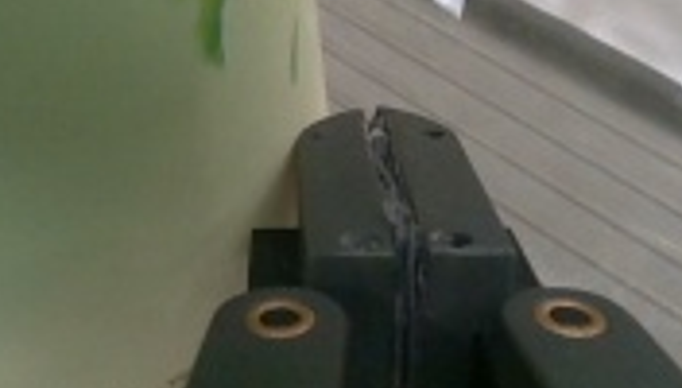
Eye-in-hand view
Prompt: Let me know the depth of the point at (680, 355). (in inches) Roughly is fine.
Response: 7 inches.

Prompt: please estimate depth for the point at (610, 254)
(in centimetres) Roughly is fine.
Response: 18 centimetres.

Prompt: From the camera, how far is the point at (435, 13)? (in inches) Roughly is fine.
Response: 8 inches.

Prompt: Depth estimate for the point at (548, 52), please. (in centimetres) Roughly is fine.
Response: 20 centimetres.

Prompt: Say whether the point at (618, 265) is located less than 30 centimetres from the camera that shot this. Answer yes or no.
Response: Yes.

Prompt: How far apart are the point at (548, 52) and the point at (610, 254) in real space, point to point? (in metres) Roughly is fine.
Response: 0.05 metres.

